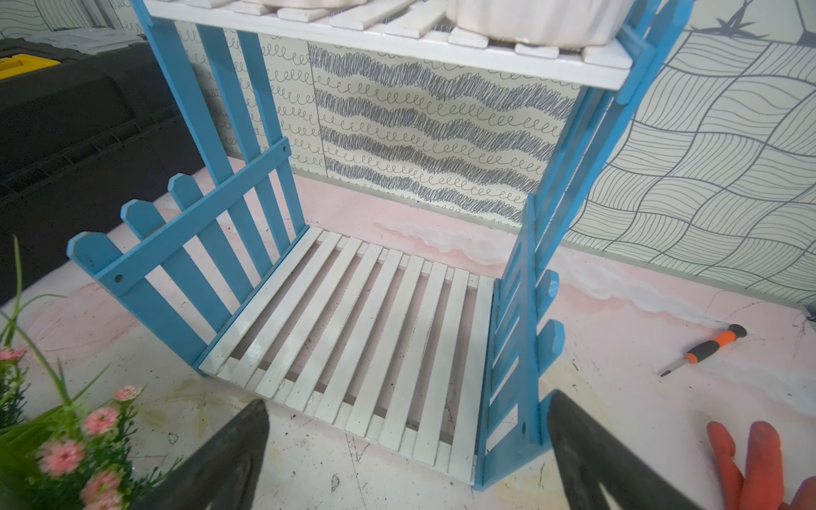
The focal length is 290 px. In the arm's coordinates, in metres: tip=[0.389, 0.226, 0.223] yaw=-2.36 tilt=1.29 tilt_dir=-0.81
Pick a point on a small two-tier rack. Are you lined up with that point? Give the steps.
Small two-tier rack: pixel (353, 335)
Spot straight below the gripper: below the picture
Gap right in the picture ~ -0.044 m
Gap up in the picture ~ 0.134 m
Picture right, in the arm's axes = (cos(yaw), sin(yaw)) = (cos(-2.36), sin(-2.36)) = (-0.710, -0.704)
Picture up, in the arm's axes = (-sin(yaw), cos(yaw)) = (0.704, -0.710)
Move = gap right * picture right + gap up * picture up = -0.044 * (-0.710, -0.704) + 0.134 * (0.704, -0.710) = (0.126, -0.064) m
New position = tip + move = (0.389, 0.226) + (0.126, -0.064) = (0.515, 0.162) m
Distance to move = sqrt(0.126**2 + (-0.064)**2) = 0.141 m
Lined up (within 0.02 m)? 0.141 >= 0.02, so no
